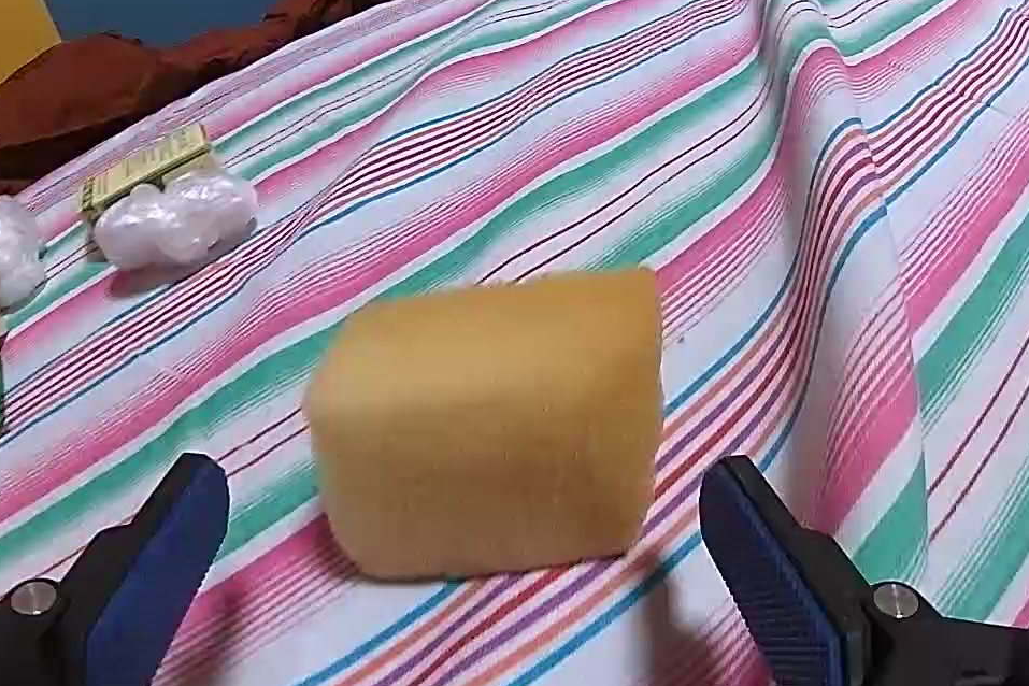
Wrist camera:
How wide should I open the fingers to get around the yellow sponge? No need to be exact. 70 mm
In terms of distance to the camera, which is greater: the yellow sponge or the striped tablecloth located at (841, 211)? the striped tablecloth
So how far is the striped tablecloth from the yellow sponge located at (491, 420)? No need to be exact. 124 mm
